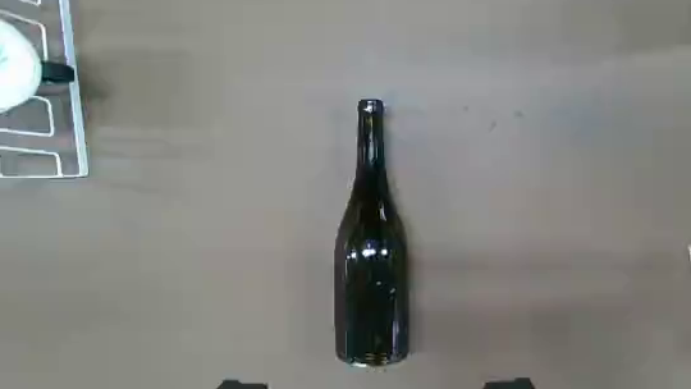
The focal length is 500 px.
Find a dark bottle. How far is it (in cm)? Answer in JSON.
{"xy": [371, 279], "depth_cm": 53.5}
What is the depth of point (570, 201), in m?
0.591
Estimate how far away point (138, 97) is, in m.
0.592
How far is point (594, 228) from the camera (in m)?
0.595
